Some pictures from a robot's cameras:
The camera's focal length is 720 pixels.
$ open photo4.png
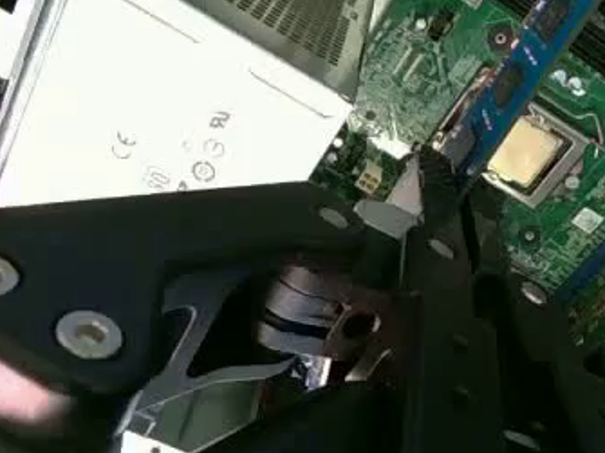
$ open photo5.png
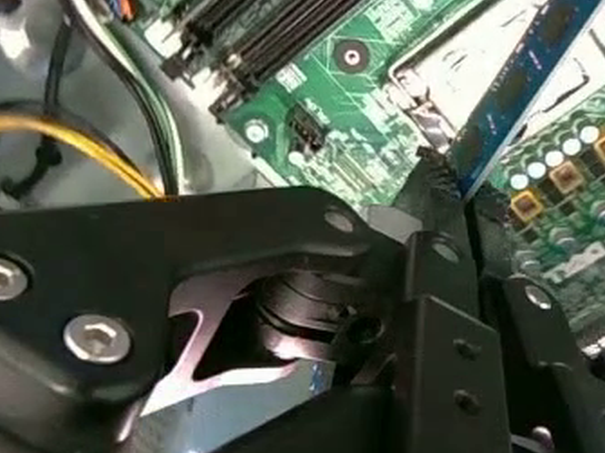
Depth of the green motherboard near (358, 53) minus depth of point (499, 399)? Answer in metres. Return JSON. {"value_m": 0.156}
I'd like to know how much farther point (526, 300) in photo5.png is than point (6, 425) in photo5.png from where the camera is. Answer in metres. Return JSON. {"value_m": 0.045}
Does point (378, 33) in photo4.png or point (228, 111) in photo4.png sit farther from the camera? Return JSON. {"value": "point (378, 33) in photo4.png"}
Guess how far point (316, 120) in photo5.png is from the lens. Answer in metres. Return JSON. {"value_m": 0.254}
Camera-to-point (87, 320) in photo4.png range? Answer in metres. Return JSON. {"value_m": 0.077}
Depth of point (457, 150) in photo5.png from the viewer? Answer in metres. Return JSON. {"value_m": 0.160}
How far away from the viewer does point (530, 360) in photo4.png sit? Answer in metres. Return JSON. {"value_m": 0.101}
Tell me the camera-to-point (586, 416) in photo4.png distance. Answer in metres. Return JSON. {"value_m": 0.087}
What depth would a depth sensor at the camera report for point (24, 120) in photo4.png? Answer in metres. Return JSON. {"value_m": 0.210}
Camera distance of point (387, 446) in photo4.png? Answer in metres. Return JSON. {"value_m": 0.077}
